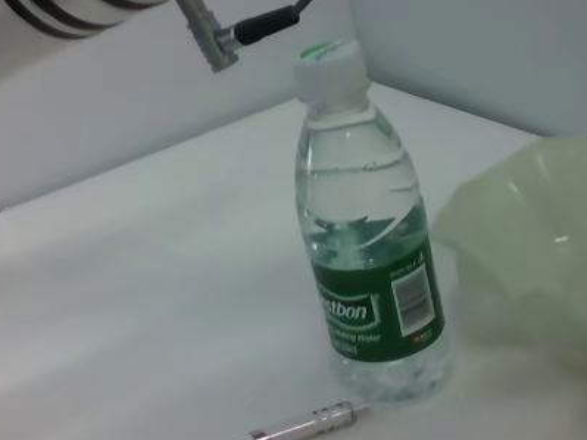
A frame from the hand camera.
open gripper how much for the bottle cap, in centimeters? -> 3.0 centimeters
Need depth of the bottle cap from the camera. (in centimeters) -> 37.6 centimeters
